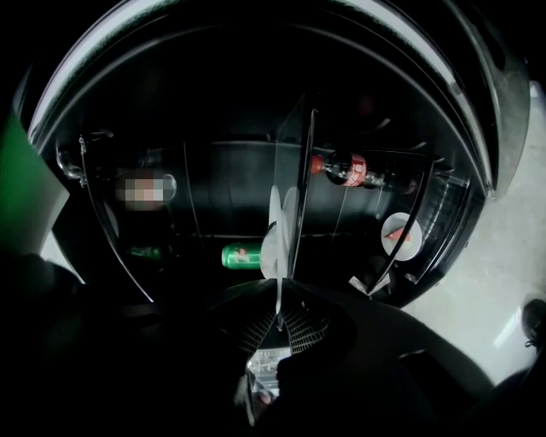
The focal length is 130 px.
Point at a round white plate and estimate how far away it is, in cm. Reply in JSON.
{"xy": [397, 220], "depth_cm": 31.2}
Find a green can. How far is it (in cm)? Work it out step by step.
Pixel: (237, 255)
Edges: (241, 243), (241, 269)
Apparent size = 269 − 243 = 26 px
Actual size ≈ 5.6 cm
Depth = focal length × actual size / apparent size = 130 × 5.6 / 26 = 28.0 cm
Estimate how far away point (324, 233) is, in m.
0.382
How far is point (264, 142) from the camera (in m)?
0.266
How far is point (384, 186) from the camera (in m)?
0.204
